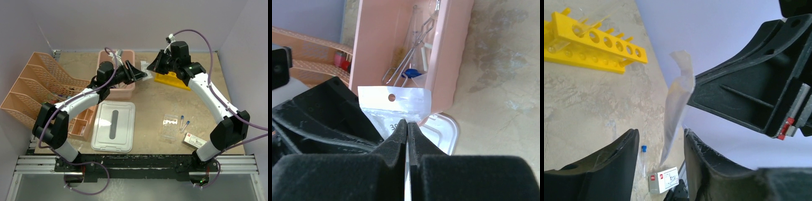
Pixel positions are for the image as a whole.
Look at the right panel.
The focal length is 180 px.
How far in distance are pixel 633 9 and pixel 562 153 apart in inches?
20.82

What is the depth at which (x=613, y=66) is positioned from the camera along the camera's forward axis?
0.449m

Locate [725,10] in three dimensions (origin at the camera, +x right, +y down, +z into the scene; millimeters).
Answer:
(155, -292, 591)

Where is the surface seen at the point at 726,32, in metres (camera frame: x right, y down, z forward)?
(0.162, -0.228, 0.612)

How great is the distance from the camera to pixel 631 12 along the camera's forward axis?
0.613 m

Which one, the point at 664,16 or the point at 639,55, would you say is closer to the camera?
the point at 639,55

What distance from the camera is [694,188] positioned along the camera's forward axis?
0.280 feet

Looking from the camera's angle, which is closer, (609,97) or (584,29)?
(584,29)

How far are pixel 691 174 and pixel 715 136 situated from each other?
2.245 ft

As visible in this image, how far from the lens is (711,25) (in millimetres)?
620

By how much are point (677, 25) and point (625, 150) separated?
0.636 m

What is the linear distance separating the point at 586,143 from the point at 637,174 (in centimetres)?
16.8

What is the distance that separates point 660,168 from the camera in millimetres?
548

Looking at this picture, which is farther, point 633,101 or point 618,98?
point 633,101

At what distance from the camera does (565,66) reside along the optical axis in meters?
0.344

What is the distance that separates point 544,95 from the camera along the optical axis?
0.977 ft

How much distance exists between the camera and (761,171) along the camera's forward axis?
0.109 ft

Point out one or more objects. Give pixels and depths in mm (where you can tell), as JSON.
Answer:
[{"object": "clear glass tube", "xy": [581, 30]}, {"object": "rack", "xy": [582, 41], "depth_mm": 284}]
